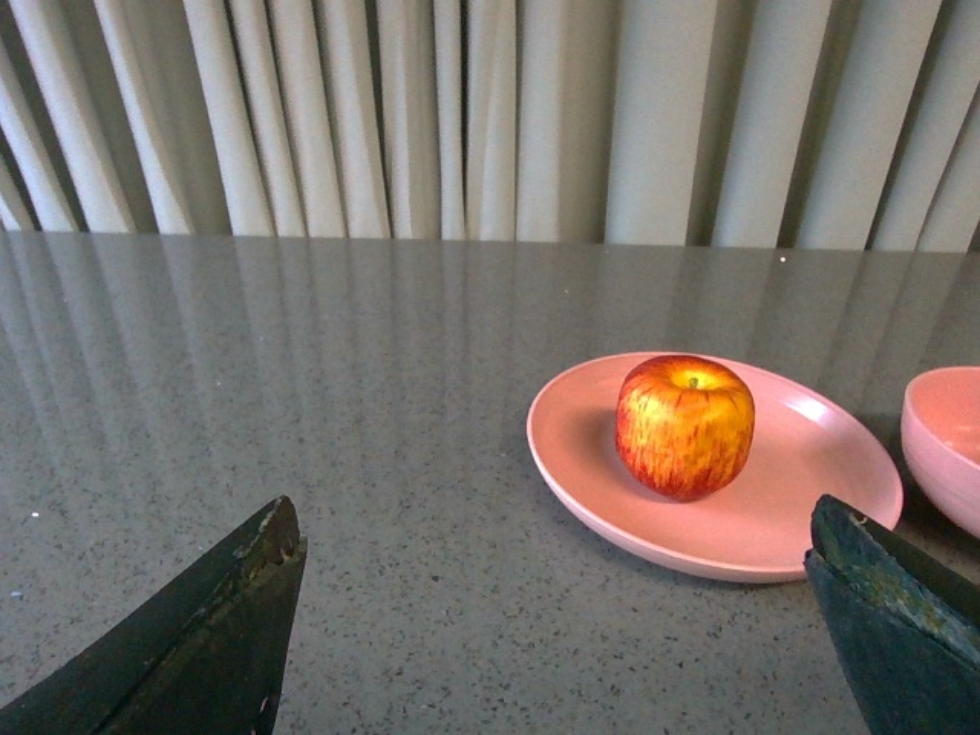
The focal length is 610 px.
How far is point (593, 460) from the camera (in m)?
0.353
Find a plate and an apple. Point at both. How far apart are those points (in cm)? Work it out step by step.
Plate: pixel (746, 532), depth: about 30.8 cm
Apple: pixel (685, 409), depth: about 29.1 cm
Difference across the image: about 7.3 cm
Depth difference = 30.8 - 29.1 = 1.7 cm
Distance = sqrt(difference across the image^2 + depth difference^2) = sqrt(7.3^2 + 1.7^2) = 7.5 cm
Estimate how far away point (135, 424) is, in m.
0.392
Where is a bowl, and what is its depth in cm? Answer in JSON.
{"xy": [940, 409], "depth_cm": 35.0}
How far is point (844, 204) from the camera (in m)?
0.696
